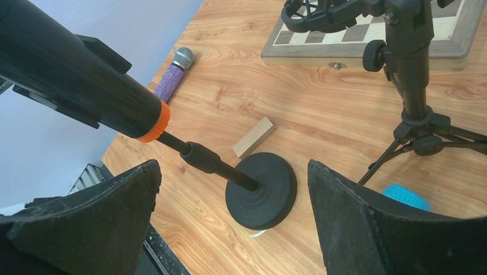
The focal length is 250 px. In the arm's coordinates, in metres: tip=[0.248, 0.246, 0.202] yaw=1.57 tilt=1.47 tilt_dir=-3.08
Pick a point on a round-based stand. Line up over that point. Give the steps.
Round-based stand: pixel (261, 189)
Where the gripper would land: (329, 225)
Error right in the image ≈ -0.077 m
Error up in the image ≈ 0.055 m
Image right, in the arm's axes = (cos(yaw), sin(yaw)) = (cos(1.57), sin(1.57)) = (0.001, 1.000)
Image up, in the arm's axes = (-sin(yaw), cos(yaw)) = (-1.000, 0.001)
Move = error right * image right + error up * image up = -0.077 * (0.001, 1.000) + 0.055 * (-1.000, 0.001) = (-0.055, -0.077) m
Goal = tip + move = (0.248, 0.246) + (-0.055, -0.077) = (0.193, 0.169) m
Distance to move = sqrt((-0.055)^2 + (-0.077)^2) = 0.095 m
Lined up to begin with (within 0.02 m)? 0.095 >= 0.02, so no
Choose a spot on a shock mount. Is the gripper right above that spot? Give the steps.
Shock mount: pixel (413, 74)
Where the gripper would land: (329, 225)
Error right in the image ≈ 0.111 m
Error up in the image ≈ 0.055 m
Image right, in the arm's axes = (cos(yaw), sin(yaw)) = (cos(1.57), sin(1.57)) = (0.001, 1.000)
Image up, in the arm's axes = (-sin(yaw), cos(yaw)) = (-1.000, 0.001)
Move = error right * image right + error up * image up = 0.111 * (0.001, 1.000) + 0.055 * (-1.000, 0.001) = (-0.055, 0.111) m
Goal = tip + move = (0.248, 0.246) + (-0.055, 0.111) = (0.193, 0.357) m
Distance to move = sqrt((-0.055)^2 + 0.111^2) = 0.124 m
Lined up (within 0.02 m)? 0.124 >= 0.02, so no
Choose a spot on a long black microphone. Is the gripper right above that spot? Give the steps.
Long black microphone: pixel (74, 74)
Where the gripper would land: (329, 225)
Error right in the image ≈ -0.033 m
Error up in the image ≈ 0.023 m
Image right, in the arm's axes = (cos(yaw), sin(yaw)) = (cos(1.57), sin(1.57)) = (0.001, 1.000)
Image up, in the arm's axes = (-sin(yaw), cos(yaw)) = (-1.000, 0.001)
Move = error right * image right + error up * image up = -0.033 * (0.001, 1.000) + 0.023 * (-1.000, 0.001) = (-0.023, -0.033) m
Goal = tip + move = (0.248, 0.246) + (-0.023, -0.033) = (0.225, 0.213) m
Distance to move = sqrt((-0.023)^2 + (-0.033)^2) = 0.040 m
Lined up (within 0.02 m)? 0.040 >= 0.02, so no
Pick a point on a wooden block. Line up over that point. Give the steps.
Wooden block: pixel (254, 137)
Where the gripper would land: (329, 225)
Error right in the image ≈ -0.087 m
Error up in the image ≈ 0.142 m
Image right, in the arm's axes = (cos(yaw), sin(yaw)) = (cos(1.57), sin(1.57)) = (0.001, 1.000)
Image up, in the arm's axes = (-sin(yaw), cos(yaw)) = (-1.000, 0.001)
Move = error right * image right + error up * image up = -0.087 * (0.001, 1.000) + 0.142 * (-1.000, 0.001) = (-0.142, -0.087) m
Goal = tip + move = (0.248, 0.246) + (-0.142, -0.087) = (0.106, 0.159) m
Distance to move = sqrt((-0.142)^2 + (-0.087)^2) = 0.167 m
Lined up to begin with (within 0.02 m)? 0.167 >= 0.02, so no
